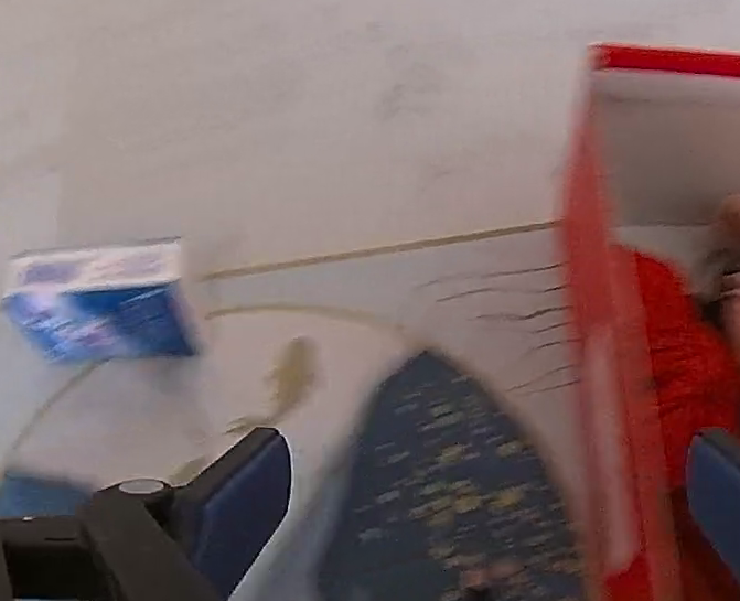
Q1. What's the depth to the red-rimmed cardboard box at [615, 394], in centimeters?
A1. Around 25.2 centimeters

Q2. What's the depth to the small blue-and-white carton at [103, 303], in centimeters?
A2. Around 31.8 centimeters

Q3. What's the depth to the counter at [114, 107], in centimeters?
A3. Around 44.4 centimeters

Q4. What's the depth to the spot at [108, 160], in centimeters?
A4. Around 42.3 centimeters

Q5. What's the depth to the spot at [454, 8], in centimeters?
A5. Around 47.7 centimeters

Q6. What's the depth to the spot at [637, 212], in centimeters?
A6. Around 35.9 centimeters

